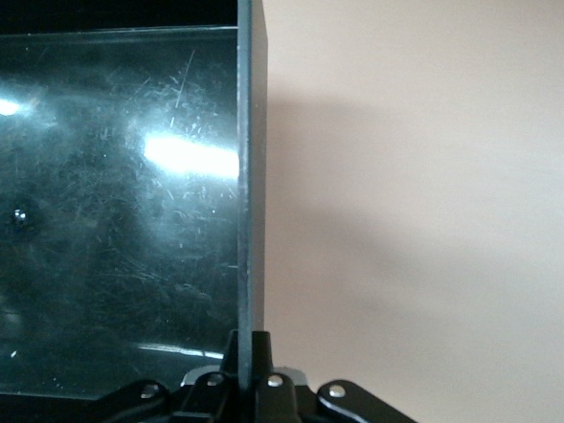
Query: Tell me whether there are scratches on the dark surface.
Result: Yes, there are.
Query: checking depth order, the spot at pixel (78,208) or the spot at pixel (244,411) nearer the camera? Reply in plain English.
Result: Measured from the camera, the closer of the spot at pixel (78,208) and the spot at pixel (244,411) is the spot at pixel (244,411).
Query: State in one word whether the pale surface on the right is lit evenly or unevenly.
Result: Unevenly
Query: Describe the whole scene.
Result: A dark, scratched, shiny tray-like surface with a raised edge fills the left side, with bright light reflected in it. To the right is a plain, pale beige surface with soft shadows. Black gripper parts with metal screws show along the bottom.
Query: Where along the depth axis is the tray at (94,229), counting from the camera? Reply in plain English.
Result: Relative to the camera, the tray at (94,229) sits at a depth of 211 mm.
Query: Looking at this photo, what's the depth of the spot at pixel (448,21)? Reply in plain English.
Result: The spot at pixel (448,21) appears at a camera distance of 303 mm.
